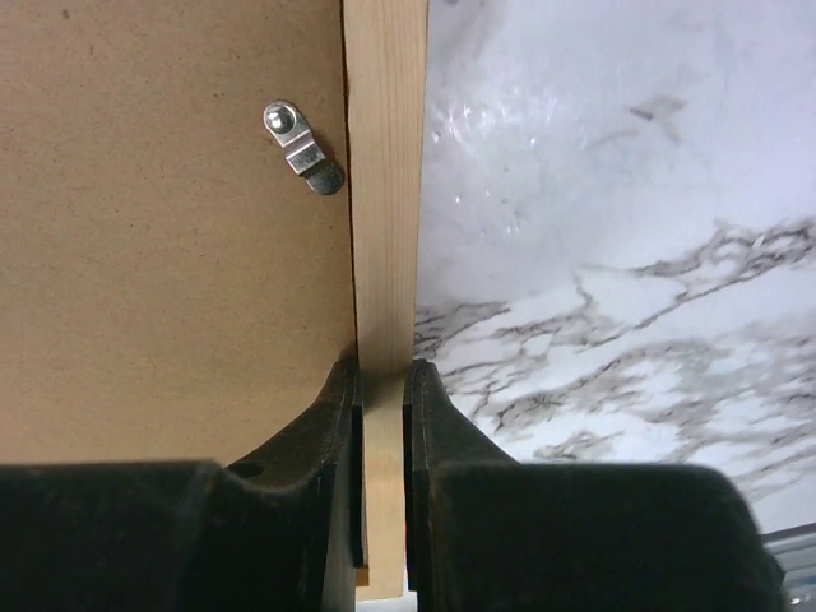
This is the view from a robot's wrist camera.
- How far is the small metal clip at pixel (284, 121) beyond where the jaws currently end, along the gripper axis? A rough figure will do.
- 2 cm
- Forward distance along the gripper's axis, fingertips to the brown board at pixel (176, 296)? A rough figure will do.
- 1 cm
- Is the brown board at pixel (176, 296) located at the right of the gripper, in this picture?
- no
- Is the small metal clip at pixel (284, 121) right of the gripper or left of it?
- left
